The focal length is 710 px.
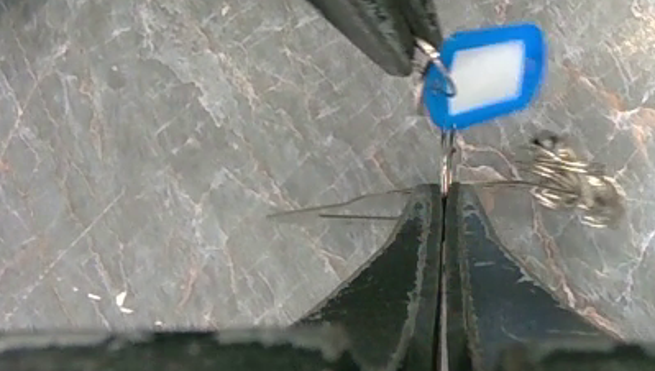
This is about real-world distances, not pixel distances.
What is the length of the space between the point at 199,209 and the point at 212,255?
2.4 centimetres

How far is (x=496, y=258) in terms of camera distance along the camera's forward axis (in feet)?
0.338

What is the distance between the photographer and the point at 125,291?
1.299 feet

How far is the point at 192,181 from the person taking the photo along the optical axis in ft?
1.244

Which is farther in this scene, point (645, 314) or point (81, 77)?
point (81, 77)

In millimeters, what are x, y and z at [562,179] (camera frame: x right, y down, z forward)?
(99, -2, 291)

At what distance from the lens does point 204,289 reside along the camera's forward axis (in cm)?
37.4

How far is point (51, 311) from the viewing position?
418 mm

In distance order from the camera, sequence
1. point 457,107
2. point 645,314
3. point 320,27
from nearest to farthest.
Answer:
point 457,107 < point 645,314 < point 320,27

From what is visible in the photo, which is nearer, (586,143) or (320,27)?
(586,143)

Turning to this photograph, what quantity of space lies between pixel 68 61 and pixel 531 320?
0.389 metres

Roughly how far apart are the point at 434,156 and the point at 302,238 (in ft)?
0.249

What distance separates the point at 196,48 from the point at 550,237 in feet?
0.678

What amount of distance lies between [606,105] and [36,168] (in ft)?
1.022

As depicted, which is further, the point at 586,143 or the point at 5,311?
the point at 5,311

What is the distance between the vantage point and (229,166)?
369 mm

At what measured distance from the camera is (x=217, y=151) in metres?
0.373

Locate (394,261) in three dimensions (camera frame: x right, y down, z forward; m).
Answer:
(0.010, 0.011, 0.104)

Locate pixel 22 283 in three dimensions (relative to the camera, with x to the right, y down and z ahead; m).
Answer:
(-0.163, 0.052, 0.429)

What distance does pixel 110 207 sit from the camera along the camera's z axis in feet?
1.322

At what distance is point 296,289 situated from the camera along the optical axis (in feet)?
1.147

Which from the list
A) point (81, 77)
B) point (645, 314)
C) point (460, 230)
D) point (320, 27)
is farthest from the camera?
point (81, 77)

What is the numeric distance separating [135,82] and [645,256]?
0.900 ft
